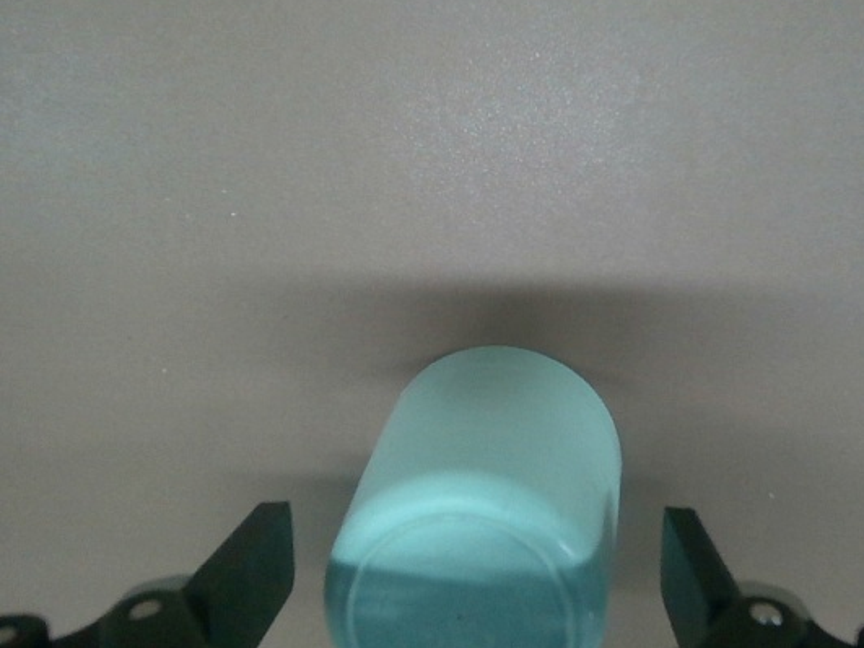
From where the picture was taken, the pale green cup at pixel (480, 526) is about 0.115 metres away.
